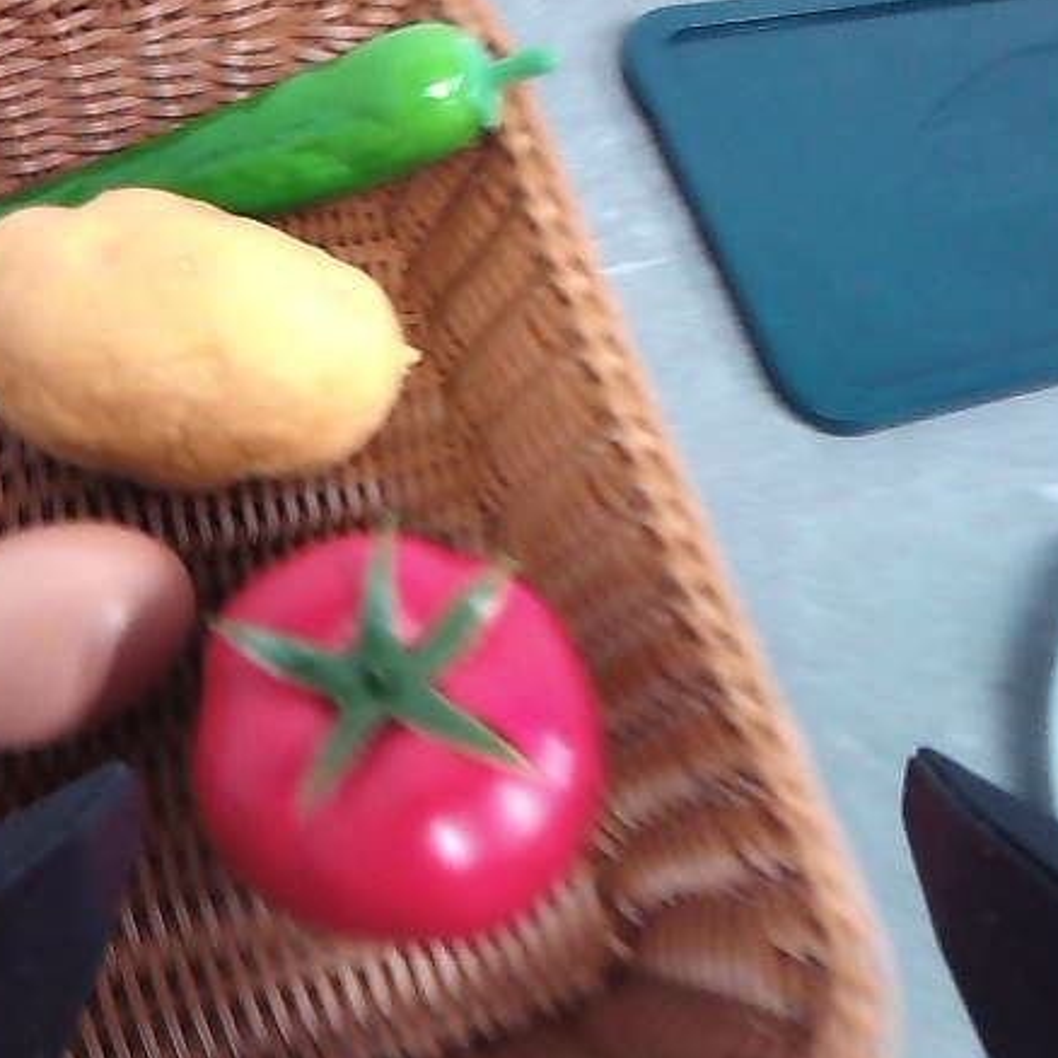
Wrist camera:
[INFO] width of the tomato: 77 millimetres
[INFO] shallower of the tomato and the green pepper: the tomato
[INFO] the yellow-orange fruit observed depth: 232 millimetres
